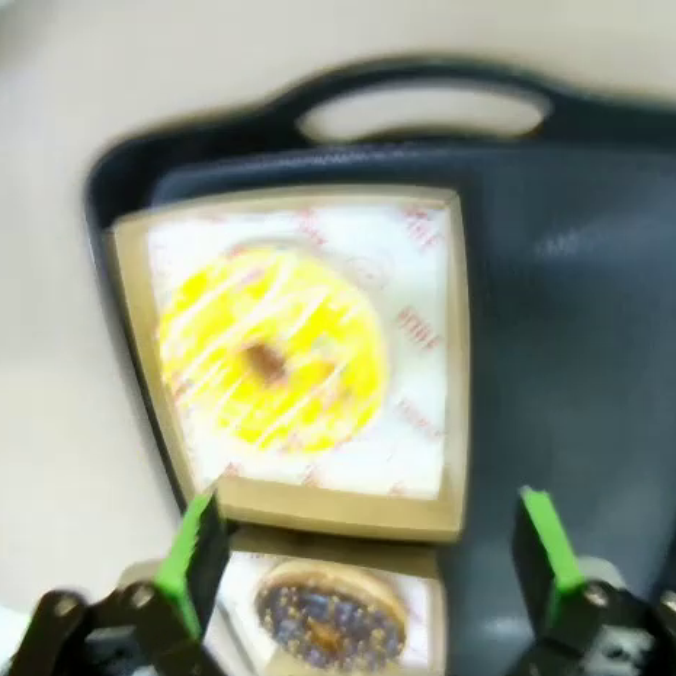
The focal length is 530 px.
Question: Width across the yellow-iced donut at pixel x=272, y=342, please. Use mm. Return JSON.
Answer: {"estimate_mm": 92}

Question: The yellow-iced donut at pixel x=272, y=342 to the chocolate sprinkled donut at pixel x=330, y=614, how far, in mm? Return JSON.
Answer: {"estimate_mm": 169}

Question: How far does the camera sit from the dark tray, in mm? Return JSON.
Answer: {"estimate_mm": 181}

